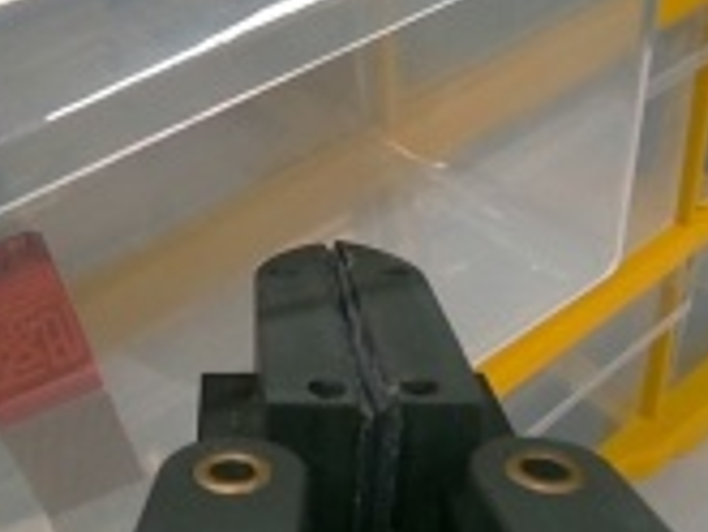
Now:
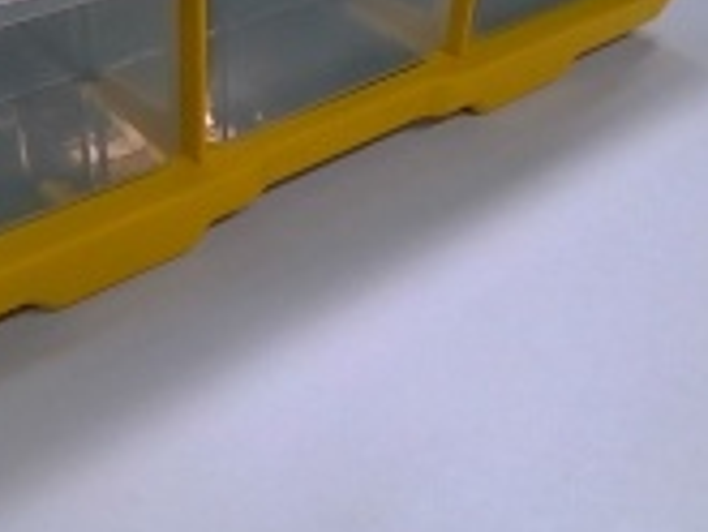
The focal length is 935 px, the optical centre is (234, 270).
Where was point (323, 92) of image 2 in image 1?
hidden
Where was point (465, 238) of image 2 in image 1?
out of view
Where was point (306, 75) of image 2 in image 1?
hidden
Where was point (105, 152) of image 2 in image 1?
out of view
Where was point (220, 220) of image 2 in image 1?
out of view
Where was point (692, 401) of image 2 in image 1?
out of view
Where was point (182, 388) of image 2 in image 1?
out of view
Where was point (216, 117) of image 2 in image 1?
out of view
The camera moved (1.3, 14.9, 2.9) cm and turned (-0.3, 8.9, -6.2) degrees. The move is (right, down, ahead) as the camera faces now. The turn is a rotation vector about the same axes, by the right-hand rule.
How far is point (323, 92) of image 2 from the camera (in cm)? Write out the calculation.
Same point in image 1: hidden, so can't triangulate
Depth by eye ≈ 31.9 cm
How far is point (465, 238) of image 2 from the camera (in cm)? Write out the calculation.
Same point in image 1: out of view, so can't triangulate
Depth by eye ≈ 30.6 cm
